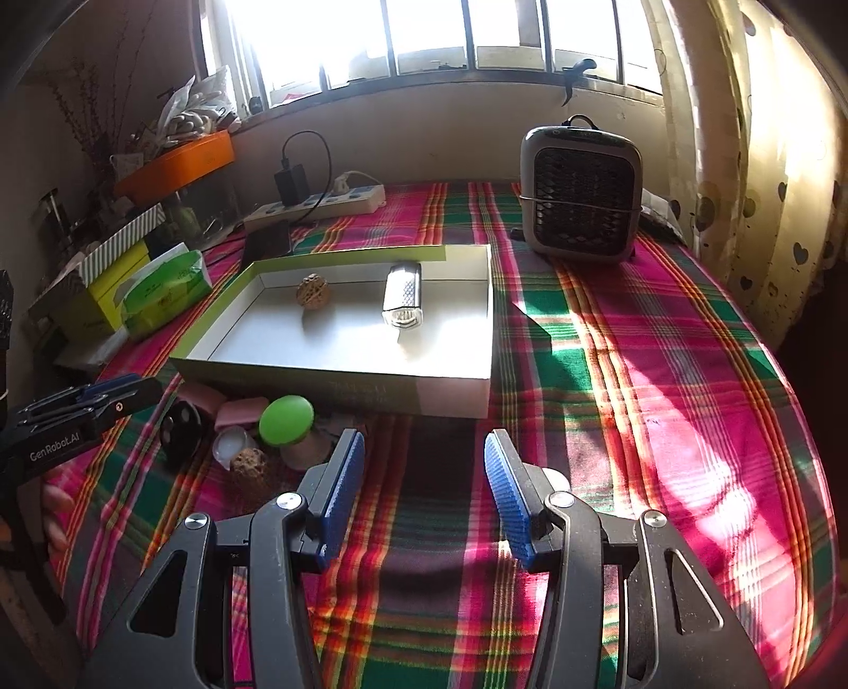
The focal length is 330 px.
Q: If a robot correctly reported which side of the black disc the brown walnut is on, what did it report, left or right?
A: right
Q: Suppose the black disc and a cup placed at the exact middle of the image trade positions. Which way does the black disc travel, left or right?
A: right
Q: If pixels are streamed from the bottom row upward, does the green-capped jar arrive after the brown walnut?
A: no
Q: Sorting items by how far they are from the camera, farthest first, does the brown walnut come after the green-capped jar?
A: no
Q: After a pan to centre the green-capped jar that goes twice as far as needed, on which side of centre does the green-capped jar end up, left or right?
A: right
